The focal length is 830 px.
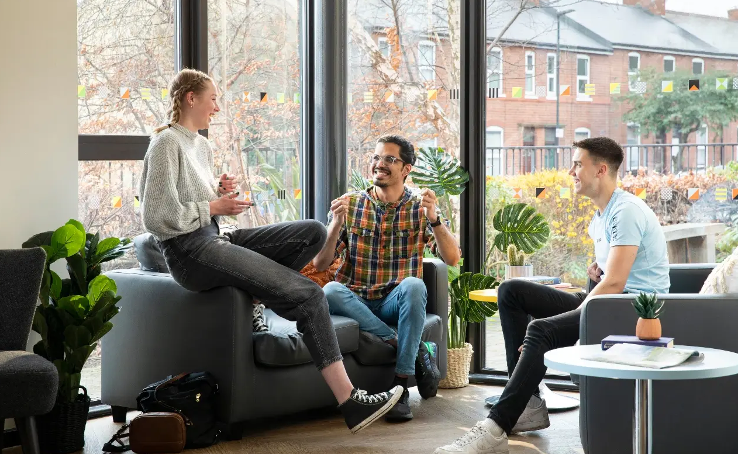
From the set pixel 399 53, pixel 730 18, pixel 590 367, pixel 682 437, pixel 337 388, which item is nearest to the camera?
pixel 590 367

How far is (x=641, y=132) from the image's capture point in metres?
4.32

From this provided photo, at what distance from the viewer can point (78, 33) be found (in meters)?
3.98

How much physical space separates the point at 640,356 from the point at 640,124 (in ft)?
7.28

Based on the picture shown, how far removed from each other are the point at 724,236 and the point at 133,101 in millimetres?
3032

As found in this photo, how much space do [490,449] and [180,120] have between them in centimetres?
185

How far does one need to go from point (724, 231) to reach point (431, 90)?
5.75 feet

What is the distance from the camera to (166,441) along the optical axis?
10.6ft

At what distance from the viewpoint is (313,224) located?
3557 mm

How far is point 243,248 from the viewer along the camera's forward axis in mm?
3418

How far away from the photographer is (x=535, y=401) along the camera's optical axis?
3.52 m

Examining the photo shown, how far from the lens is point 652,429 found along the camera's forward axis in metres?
2.85

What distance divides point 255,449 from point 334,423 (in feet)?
1.65

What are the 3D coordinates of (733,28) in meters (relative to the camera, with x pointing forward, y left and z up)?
(4.08, -1.78, 0.97)

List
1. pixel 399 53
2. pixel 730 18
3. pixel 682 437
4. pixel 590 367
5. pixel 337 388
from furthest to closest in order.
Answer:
pixel 399 53 → pixel 730 18 → pixel 337 388 → pixel 682 437 → pixel 590 367

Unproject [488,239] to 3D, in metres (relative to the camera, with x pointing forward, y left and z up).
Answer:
(4.75, -0.68, -0.07)

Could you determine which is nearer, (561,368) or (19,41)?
(561,368)

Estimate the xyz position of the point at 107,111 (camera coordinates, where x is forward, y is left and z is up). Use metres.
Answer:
(4.08, 1.28, 0.56)

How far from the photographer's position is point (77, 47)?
386 centimetres

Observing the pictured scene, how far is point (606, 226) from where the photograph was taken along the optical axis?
10.9ft

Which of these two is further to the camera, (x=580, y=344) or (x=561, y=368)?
(x=580, y=344)

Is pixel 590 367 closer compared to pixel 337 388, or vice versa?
pixel 590 367

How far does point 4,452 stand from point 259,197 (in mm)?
1989
